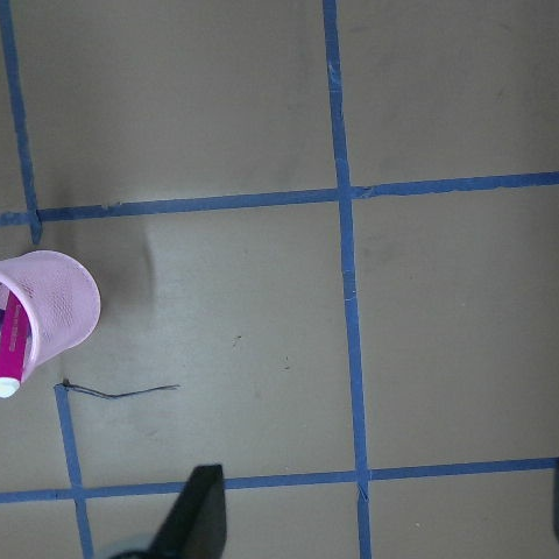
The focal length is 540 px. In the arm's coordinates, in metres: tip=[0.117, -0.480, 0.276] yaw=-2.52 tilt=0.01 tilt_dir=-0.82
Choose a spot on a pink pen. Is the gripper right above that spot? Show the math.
Pink pen: at (8, 367)
Spot straight below the gripper: (362, 314)
Gap right in the image ≈ -0.225 m
Gap up in the image ≈ -0.011 m
Image right, in the arm's axes = (cos(yaw), sin(yaw)) = (cos(-2.52), sin(-2.52)) = (-0.813, -0.582)
Image up, in the arm's axes = (-sin(yaw), cos(yaw)) = (0.582, -0.813)
Move = gap right × image right + gap up × image up = -0.225 × (-0.813, -0.582) + (-0.011) × (0.582, -0.813) = (0.177, 0.140) m
Target = tip + move = (0.117, -0.480) + (0.177, 0.140) = (0.294, -0.340) m
Length of the move = √(0.177² + 0.140²) = 0.226 m
Lined up (within 0.02 m)? 0.226 ≥ 0.02, so no
